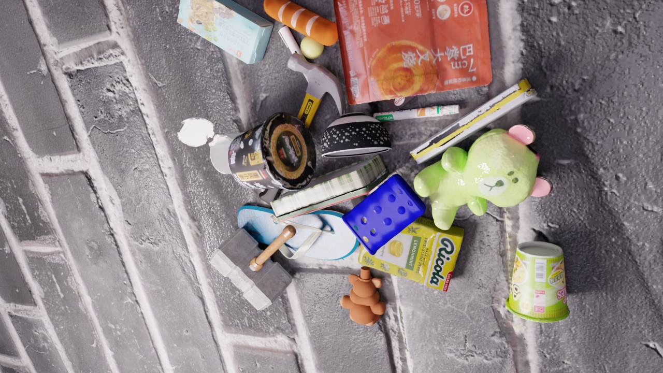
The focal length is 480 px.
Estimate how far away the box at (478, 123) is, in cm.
74.9
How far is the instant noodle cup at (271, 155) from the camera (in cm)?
85.0
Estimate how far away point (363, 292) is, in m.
0.94
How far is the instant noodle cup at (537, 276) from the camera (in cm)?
78.3
